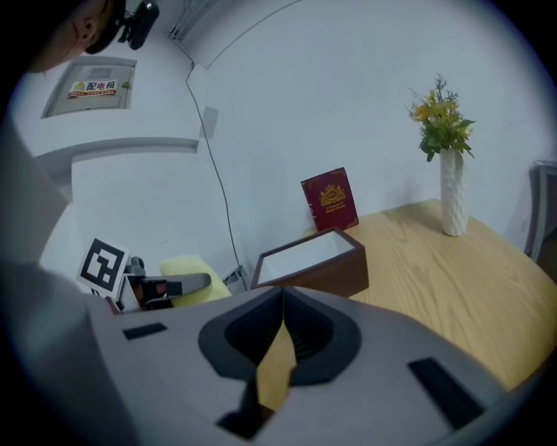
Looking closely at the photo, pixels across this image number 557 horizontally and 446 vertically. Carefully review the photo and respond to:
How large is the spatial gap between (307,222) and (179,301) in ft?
1.848

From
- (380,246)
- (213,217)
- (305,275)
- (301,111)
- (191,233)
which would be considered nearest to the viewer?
(305,275)

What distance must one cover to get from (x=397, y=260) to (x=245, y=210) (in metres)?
0.722

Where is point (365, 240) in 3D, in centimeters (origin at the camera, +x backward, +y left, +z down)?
(-34.9, -24.7, 5.5)

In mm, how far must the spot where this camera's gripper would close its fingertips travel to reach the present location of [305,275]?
104

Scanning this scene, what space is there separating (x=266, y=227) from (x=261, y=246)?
13.2cm

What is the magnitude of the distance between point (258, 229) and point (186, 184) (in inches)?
18.87

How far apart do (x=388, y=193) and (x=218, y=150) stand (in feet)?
3.069

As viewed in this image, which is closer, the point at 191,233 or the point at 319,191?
the point at 319,191

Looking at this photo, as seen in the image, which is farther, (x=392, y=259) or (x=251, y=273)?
(x=251, y=273)

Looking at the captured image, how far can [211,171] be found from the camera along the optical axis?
29.81 inches

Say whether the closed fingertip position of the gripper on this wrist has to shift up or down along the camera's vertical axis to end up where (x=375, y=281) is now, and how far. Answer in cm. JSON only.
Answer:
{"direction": "down", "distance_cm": 6.3}

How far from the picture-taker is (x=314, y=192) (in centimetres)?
43.9

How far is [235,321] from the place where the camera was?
0.052 meters

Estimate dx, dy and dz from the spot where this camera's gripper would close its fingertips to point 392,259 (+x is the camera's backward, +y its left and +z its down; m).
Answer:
(-0.133, -0.253, 0.030)

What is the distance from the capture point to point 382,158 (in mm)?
414

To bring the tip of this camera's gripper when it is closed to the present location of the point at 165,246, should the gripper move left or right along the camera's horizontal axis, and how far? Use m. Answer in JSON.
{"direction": "left", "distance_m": 0.509}

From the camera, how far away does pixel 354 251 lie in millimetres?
190

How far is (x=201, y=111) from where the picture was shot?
1.843ft

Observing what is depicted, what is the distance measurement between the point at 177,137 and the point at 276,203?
661 millimetres

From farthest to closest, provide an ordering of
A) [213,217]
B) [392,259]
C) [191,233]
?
[213,217]
[191,233]
[392,259]

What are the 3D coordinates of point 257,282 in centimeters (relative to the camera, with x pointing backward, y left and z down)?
(-21.9, 4.6, 10.8)

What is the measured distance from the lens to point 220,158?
28.46 inches

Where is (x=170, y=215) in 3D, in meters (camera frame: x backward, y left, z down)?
(-0.506, 0.531, -0.031)

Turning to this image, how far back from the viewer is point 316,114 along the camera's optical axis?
18.13 inches

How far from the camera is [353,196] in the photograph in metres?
0.508

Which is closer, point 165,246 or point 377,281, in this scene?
point 377,281
